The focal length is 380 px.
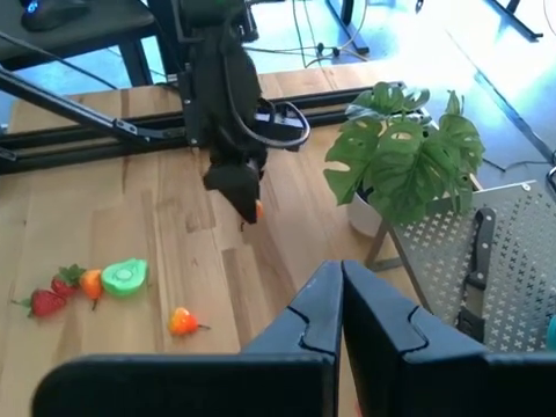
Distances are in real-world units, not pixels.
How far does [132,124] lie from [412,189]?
0.50 m

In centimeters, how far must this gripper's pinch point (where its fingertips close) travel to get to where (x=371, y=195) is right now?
30.1

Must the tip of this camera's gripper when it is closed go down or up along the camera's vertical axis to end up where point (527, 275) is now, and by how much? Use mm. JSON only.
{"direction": "down", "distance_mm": 51}

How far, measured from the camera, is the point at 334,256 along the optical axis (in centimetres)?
53.9

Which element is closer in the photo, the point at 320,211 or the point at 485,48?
the point at 320,211

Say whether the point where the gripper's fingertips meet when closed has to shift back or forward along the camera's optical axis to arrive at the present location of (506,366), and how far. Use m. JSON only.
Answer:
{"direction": "back", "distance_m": 0.075}

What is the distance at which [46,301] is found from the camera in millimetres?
471

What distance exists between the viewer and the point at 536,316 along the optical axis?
33.8 cm

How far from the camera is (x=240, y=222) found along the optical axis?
22.50 inches

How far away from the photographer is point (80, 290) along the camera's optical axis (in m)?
0.50

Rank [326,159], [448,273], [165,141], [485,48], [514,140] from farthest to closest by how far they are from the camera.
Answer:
[485,48]
[514,140]
[165,141]
[326,159]
[448,273]

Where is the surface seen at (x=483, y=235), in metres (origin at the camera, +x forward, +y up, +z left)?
(0.387, -0.029, -0.222)

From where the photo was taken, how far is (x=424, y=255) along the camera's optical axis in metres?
0.38

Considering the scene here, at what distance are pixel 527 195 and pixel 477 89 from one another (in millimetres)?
2086

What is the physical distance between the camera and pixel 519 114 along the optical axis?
204.0 centimetres

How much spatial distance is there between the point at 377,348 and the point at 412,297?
0.47 m

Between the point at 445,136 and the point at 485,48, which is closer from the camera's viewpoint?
the point at 445,136

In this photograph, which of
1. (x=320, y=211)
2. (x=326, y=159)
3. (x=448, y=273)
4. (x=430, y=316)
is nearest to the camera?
(x=430, y=316)

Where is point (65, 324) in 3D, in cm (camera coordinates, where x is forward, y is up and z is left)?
(47.7, -14.2, 25.8)

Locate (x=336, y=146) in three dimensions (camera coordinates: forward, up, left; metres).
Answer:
(0.425, 0.071, -0.068)

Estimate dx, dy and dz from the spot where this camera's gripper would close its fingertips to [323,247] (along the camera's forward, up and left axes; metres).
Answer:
(0.440, -0.038, -0.048)

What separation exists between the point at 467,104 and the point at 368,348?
2.38 m

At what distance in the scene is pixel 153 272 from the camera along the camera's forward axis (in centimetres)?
52.0

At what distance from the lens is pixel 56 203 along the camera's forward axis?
0.59 m

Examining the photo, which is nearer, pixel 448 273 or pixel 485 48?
pixel 448 273

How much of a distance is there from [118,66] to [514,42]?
8.474 feet

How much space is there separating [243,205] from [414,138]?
21.5cm
